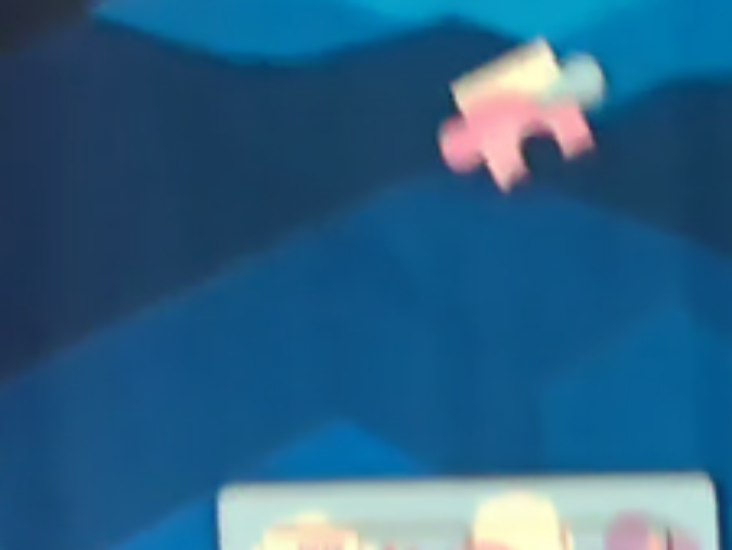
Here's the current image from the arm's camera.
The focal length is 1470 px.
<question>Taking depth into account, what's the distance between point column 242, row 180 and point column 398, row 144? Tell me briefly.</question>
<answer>It's about 1.9 in.</answer>
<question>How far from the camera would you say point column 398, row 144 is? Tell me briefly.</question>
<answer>17.1 in, roughly.</answer>
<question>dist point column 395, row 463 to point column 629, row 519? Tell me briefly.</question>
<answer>roughly 2.8 in</answer>
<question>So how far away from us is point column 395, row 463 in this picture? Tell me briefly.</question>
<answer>It's about 17.6 in away.</answer>
